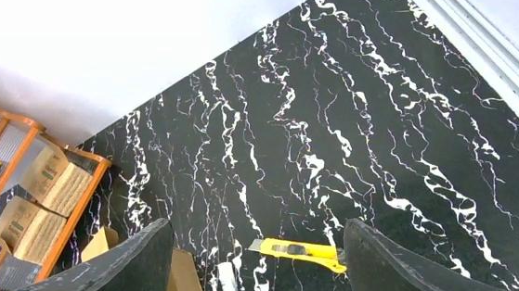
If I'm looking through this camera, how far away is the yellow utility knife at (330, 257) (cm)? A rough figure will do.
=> 48 centimeters
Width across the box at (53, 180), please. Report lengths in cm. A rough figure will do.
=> 10 centimeters
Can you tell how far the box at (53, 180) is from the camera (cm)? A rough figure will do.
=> 72 centimeters
